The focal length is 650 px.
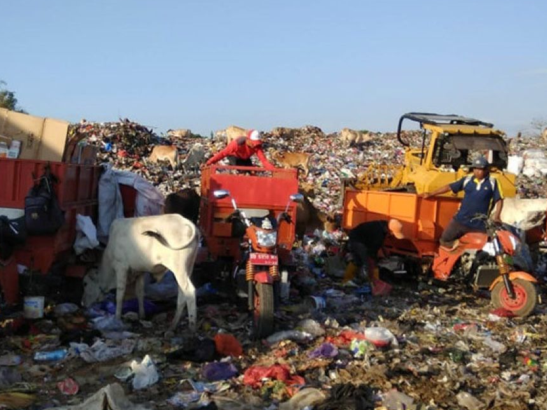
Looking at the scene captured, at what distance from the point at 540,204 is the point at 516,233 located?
279 cm

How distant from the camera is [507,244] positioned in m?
7.26

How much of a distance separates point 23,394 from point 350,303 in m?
4.40

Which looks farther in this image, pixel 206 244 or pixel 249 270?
pixel 206 244

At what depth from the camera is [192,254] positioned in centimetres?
638

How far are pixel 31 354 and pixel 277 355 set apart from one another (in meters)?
2.10

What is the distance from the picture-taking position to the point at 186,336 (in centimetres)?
609

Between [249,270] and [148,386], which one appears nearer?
[148,386]

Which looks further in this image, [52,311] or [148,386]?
[52,311]

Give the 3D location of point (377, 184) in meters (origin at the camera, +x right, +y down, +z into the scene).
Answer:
(1.86, -0.37, 11.57)

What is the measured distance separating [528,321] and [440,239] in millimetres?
1764

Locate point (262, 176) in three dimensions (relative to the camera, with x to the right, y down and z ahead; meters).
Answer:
(-0.14, -0.38, 8.39)

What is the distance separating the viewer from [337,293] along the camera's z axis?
27.5 feet

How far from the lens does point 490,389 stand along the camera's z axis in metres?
4.89

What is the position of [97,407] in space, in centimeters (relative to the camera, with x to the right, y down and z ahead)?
(-114, 132, 419)

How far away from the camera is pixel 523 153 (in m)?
20.7

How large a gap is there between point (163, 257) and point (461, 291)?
178 inches

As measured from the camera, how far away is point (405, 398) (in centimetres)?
447

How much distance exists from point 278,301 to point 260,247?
87 centimetres

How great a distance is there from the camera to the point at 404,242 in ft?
30.0

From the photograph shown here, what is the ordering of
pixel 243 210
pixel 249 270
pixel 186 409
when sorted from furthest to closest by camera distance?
pixel 243 210 > pixel 249 270 > pixel 186 409

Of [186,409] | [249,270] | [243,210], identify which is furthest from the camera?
[243,210]

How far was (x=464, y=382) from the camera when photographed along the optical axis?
197 inches
